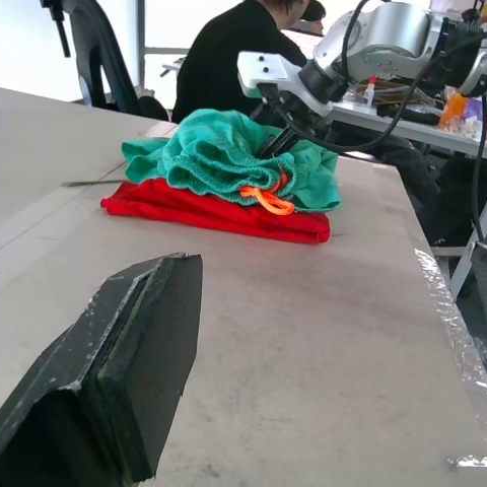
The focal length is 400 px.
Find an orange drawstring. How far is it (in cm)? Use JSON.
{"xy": [272, 203], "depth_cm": 39.3}
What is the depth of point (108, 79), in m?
0.932
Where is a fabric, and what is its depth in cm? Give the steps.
Position in the image: (150, 200)
Edge pixels: (115, 193), (329, 226)
Span in the image = √((329 − 115)² + (226 − 193)²) = 217 px
True span ≈ 22.1 cm
Depth = focal length × true span / span in the image = 400 × 22.1 / 217 = 40.7 cm
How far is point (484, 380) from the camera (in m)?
0.269
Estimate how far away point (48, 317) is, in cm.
25.2
